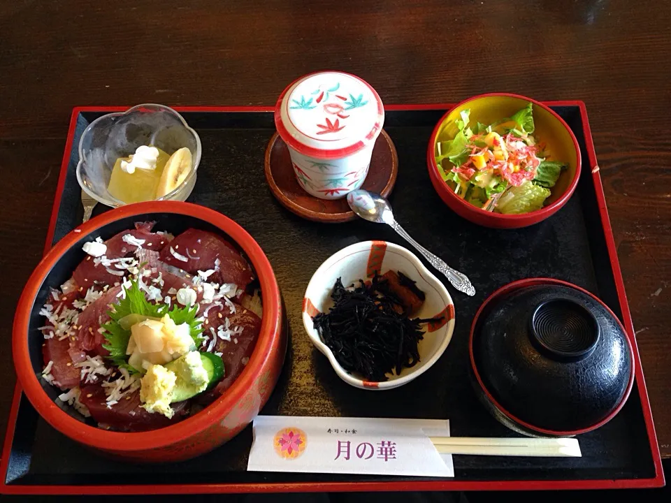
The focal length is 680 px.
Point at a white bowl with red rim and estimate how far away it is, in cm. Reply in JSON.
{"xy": [364, 270], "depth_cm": 52.6}
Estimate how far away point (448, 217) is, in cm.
56.6
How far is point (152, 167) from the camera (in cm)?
56.8
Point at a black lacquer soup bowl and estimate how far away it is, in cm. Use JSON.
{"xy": [550, 358], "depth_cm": 42.2}
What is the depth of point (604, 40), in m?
0.663
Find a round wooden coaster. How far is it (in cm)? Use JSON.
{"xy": [327, 207], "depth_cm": 55.8}
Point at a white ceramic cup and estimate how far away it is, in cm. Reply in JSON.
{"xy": [329, 130], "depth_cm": 49.1}
